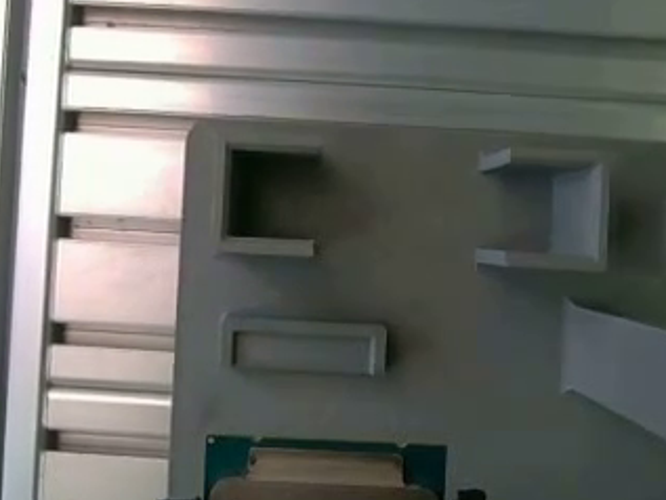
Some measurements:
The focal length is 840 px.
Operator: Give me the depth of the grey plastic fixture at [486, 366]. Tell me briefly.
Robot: 31.2 centimeters or so.
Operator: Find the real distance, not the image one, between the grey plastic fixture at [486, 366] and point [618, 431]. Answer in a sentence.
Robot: My estimate is 5.4 centimeters.
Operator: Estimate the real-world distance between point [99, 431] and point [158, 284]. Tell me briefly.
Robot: Approximately 6.0 centimeters.
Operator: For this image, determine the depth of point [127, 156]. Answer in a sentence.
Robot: It's roughly 30.8 centimeters from the lens.
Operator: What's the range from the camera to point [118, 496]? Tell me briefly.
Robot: About 31.2 centimeters from the camera.
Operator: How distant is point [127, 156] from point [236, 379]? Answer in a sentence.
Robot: I get 9.2 centimeters.
